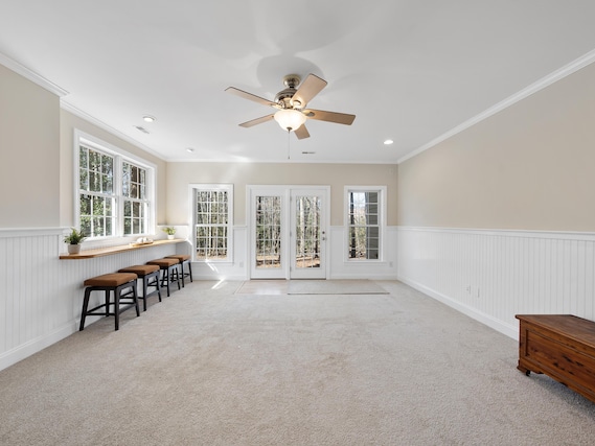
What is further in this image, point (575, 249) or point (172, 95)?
point (172, 95)

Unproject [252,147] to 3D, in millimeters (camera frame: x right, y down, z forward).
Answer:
(-824, -1368, 4852)

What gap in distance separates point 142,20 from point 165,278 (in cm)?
422

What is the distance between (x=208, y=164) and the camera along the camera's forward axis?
5769mm

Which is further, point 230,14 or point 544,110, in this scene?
point 544,110

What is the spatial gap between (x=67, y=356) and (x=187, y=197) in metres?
3.76

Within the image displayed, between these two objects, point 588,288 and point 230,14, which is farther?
point 588,288

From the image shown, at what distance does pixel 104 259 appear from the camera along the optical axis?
3.59 metres

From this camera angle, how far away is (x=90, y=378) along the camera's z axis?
2.10 metres

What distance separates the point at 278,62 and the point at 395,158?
4185 mm

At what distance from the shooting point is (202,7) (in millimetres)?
1695

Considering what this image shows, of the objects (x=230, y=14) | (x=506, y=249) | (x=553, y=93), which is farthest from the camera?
(x=506, y=249)

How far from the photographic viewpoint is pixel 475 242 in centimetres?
357

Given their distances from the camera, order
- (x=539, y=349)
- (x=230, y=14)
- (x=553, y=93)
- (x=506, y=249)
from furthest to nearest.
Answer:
(x=506, y=249), (x=553, y=93), (x=539, y=349), (x=230, y=14)

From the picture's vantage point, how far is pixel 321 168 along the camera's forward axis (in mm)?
5964

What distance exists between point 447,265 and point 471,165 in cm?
152

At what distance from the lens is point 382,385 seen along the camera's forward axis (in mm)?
2058

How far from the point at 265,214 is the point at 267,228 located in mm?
304

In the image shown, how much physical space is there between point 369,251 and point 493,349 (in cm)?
347

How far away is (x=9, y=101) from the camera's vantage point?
230cm

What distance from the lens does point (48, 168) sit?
2694mm

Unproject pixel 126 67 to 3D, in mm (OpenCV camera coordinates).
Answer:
(-1524, -1382, 2346)

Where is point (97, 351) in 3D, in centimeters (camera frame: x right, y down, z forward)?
(-193, 124, 255)
